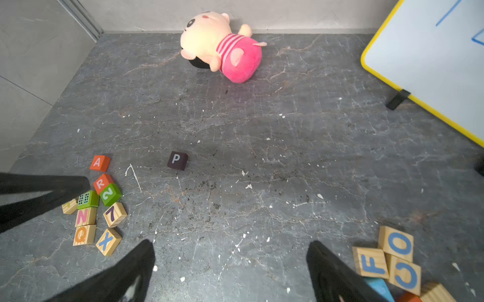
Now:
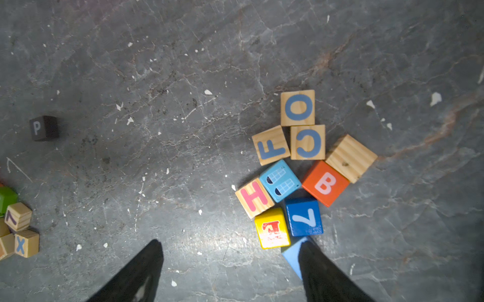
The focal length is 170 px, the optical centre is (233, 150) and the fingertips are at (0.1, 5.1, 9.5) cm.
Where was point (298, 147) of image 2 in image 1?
[396, 274]
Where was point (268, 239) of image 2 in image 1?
out of view
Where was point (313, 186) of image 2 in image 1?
out of view
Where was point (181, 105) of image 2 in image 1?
[295, 195]
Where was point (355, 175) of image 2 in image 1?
out of view
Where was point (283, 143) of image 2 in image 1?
[383, 266]
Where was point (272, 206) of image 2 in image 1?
out of view
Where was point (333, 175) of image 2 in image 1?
out of view
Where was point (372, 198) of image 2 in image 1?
out of view
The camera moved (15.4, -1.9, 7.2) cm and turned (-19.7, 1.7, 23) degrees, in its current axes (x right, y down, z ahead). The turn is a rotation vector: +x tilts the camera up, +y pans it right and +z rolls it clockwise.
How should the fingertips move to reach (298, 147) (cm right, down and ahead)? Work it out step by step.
In image 1: (396, 274)
Lens distortion: small
Without the rotation = (396, 274) rotated by (19.7, -1.7, -23) degrees = (390, 140)
Shift in x = 390 - 298 = 92 px
Pixels from centre = 390 - 233 = 157 px
Depth = (focal length · move right - pixels from centre · move ahead) / shift = (170 · 15.4 - 157 · 7.2) / 92 = (2618 - 1130.4) / 92 = 1487.6 / 92 = 16.2 cm
Right of the camera = (x - centre x) · depth / focal length = (298 - 233) · 16.2 / 170 = 6.2 cm
Down from the camera = (y - centre y) · depth / focal length = (147 - 150) · 16.2 / 170 = -0.3 cm
Offset = (right, down, depth) - fingertips = (6.2, -0.3, 16.2) - (0.1, 5.1, 9.5) = (6.1, -5.4, 6.7) cm
Is that point where the fingertips would close? no
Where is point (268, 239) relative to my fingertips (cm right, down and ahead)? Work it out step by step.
In image 1: out of view, so can't triangulate
Depth by eye ≈ 16.5 cm
Right of the camera ≈ 3.4 cm
Down from the camera ≈ 8.0 cm
Offset = (right, down, depth) - fingertips = (3.4, 8.0, 16.5) - (0.1, 5.1, 9.5) = (3.3, 2.9, 7.0) cm
Is that point where the fingertips would close? no
